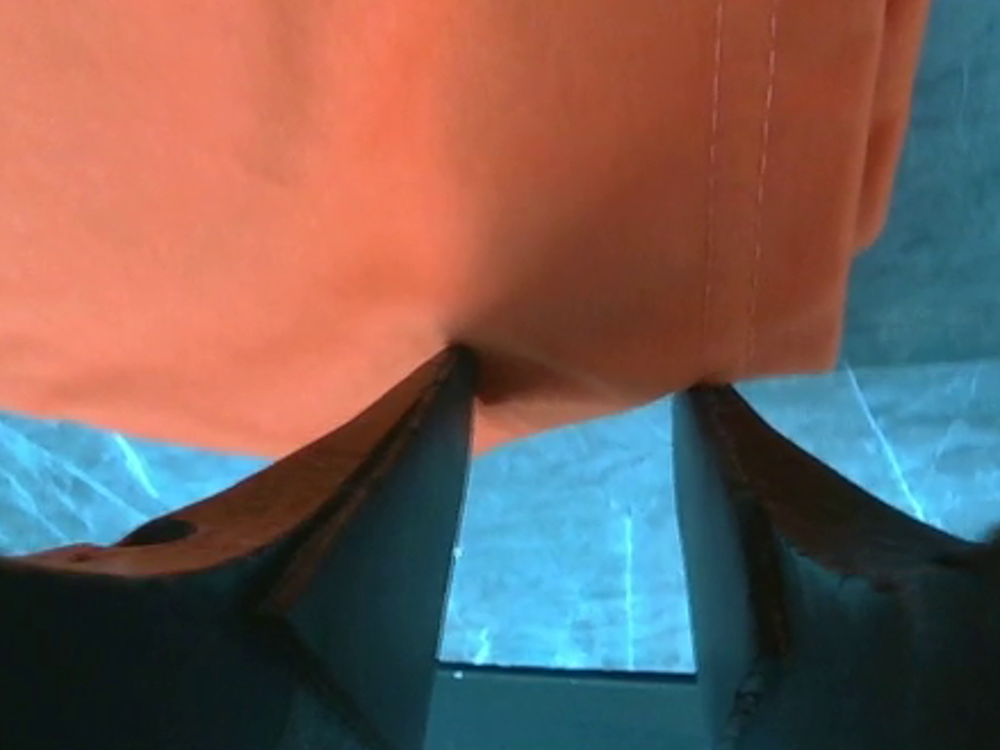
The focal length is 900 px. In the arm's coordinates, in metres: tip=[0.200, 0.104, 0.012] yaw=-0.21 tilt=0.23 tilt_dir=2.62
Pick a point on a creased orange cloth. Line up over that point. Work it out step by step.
Creased orange cloth: at (301, 53)
Spot straight below the gripper: (568, 371)
Gap right in the picture ≈ -0.034 m
Gap up in the picture ≈ 0.055 m
Picture right, in the arm's axes = (cos(yaw), sin(yaw)) = (cos(-0.21), sin(-0.21)) = (0.978, -0.208)
Picture up, in the arm's axes = (-sin(yaw), cos(yaw)) = (0.208, 0.978)
Move = gap right × picture right + gap up × picture up = -0.034 × (0.978, -0.208) + 0.055 × (0.208, 0.978) = (-0.022, 0.061) m
Target = tip + move = (0.200, 0.104) + (-0.022, 0.061) = (0.178, 0.165) m
Distance to move = √((-0.022)² + 0.061²) = 0.065 m
Lined up before moving (within 0.02 m)? 0.065 ≥ 0.02, so no
